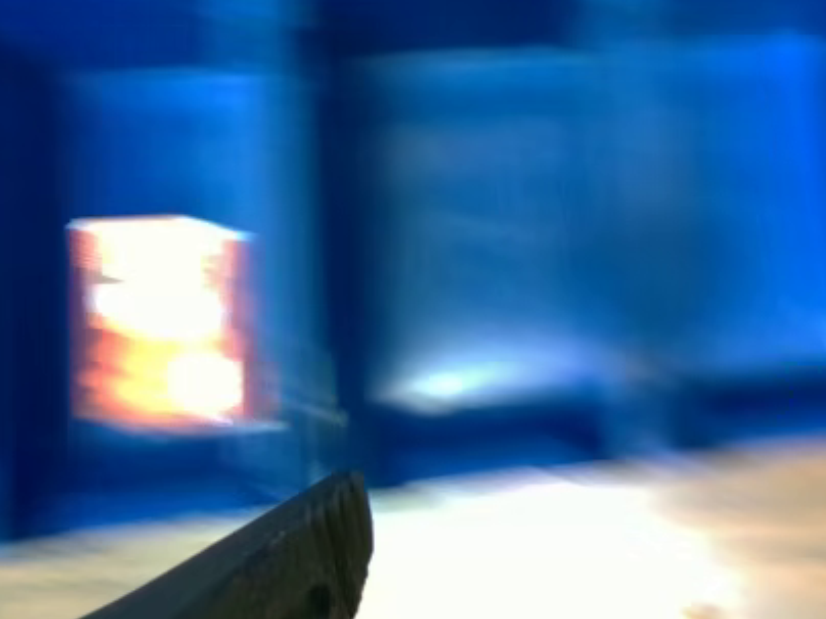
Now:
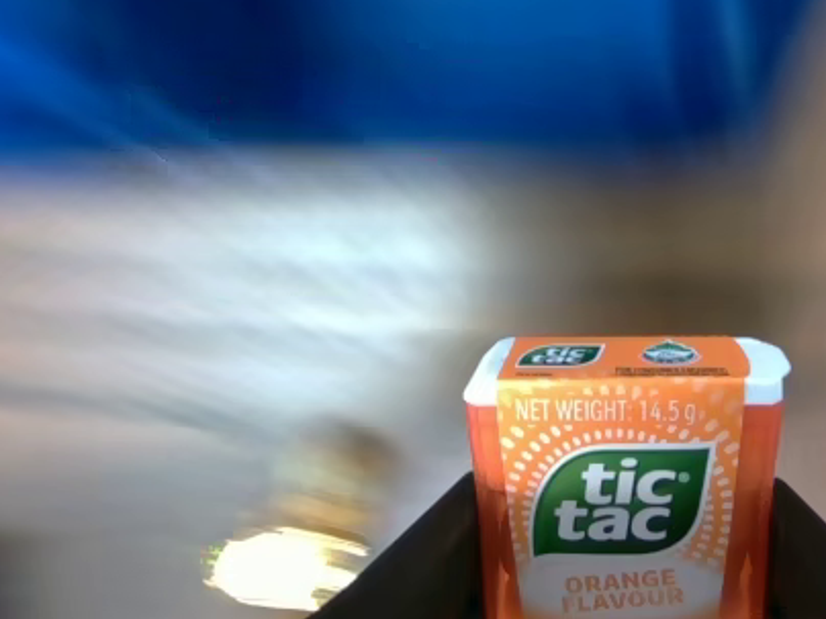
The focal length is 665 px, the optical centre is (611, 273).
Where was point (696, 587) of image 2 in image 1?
out of view
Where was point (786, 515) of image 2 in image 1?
on the gripper
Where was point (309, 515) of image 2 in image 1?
out of view
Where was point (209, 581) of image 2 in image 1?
out of view
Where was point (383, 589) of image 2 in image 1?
on the gripper
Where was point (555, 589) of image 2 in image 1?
out of view
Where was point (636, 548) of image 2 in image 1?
out of view
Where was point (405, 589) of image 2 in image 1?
on the gripper
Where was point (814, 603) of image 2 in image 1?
on the gripper
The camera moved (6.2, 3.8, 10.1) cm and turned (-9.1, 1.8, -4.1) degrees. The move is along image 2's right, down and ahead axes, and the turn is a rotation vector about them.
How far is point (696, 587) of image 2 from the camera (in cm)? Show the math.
Match in image 1: out of view, so can't triangulate
Estimated depth ≈ 7.8 cm
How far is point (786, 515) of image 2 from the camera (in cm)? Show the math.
Match in image 1: it moves with the camera, so can't triangulate
Estimated depth ≈ 7.9 cm
